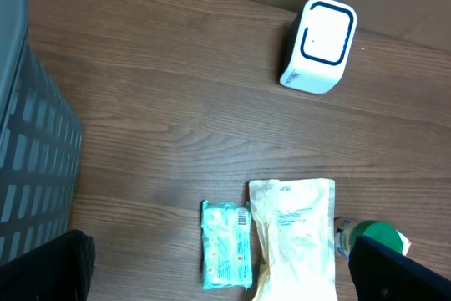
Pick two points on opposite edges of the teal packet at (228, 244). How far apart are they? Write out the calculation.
True span: about 6.7 cm
Edge pixels: (203, 244), (249, 244)
Apparent span = 249 - 203 = 46 px
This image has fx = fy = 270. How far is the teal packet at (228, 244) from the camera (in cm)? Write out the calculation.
Distance = focal length * true span / apparent span = 270 * 6.7 / 46 = 39.3 cm
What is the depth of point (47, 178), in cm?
25.4
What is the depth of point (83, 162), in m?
0.401
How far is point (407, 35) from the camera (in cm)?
51.9
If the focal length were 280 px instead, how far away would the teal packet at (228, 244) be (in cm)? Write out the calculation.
Distance = focal length * true span / apparent span = 280 * 6.7 / 46 = 40.8 cm
